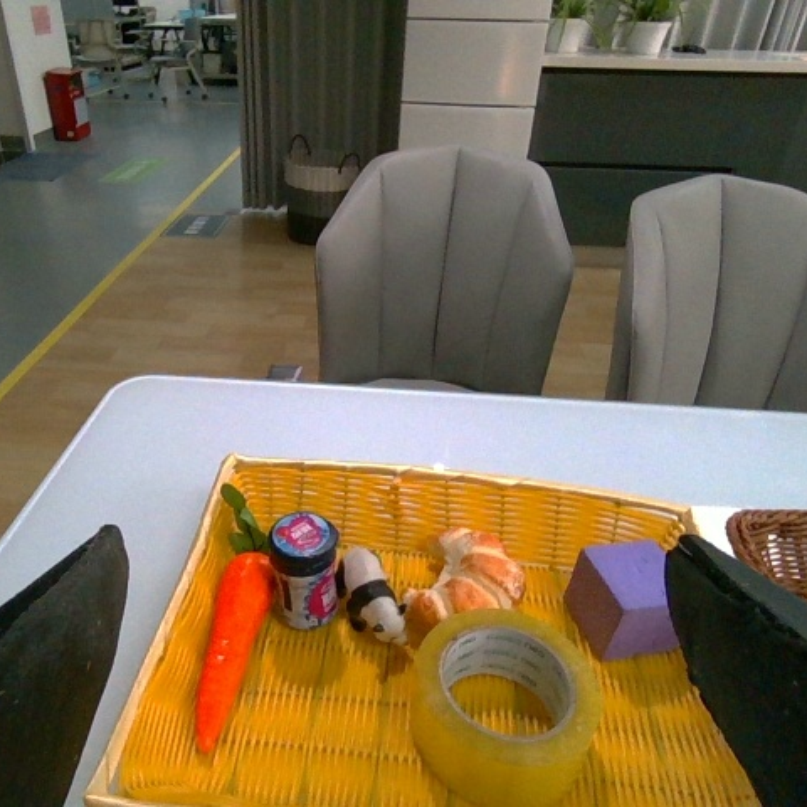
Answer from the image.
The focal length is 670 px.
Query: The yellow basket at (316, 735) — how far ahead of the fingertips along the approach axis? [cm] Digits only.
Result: 19.1
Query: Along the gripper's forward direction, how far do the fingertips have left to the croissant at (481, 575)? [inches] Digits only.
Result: 11.1
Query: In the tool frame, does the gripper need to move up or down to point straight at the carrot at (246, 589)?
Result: down
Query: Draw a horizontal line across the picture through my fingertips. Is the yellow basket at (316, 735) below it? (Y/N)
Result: Y
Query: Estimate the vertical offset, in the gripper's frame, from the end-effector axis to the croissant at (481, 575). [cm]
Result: 27.5 down
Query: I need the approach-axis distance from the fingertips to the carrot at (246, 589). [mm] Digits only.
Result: 275
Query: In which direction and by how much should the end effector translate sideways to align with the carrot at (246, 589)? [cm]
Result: 6.7 to the left
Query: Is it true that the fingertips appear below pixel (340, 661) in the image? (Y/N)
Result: N
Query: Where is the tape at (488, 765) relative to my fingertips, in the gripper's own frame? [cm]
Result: 8.0 to the right, 28.7 down, 14.6 forward
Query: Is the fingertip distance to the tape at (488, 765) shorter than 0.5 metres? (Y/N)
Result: Y
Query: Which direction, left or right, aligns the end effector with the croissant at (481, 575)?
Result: right
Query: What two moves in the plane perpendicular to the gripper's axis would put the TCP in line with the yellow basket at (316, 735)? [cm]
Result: 1.6 to the left, 32.5 down
